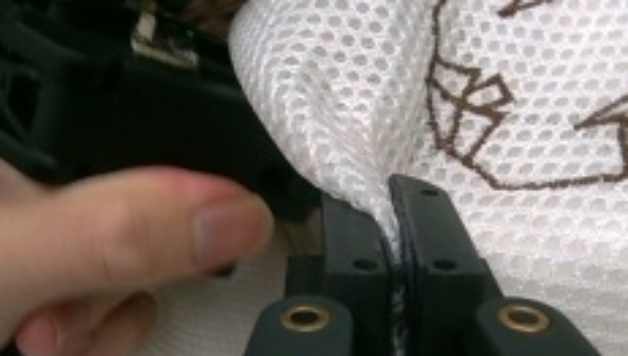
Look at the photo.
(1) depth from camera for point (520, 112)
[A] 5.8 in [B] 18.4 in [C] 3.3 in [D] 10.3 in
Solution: A
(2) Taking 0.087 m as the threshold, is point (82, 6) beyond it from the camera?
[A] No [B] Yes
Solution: B
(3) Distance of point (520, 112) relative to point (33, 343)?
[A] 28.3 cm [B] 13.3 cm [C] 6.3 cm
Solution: B
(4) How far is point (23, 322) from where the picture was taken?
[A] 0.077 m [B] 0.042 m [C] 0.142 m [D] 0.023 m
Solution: C
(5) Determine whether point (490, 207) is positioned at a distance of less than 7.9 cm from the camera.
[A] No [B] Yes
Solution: A
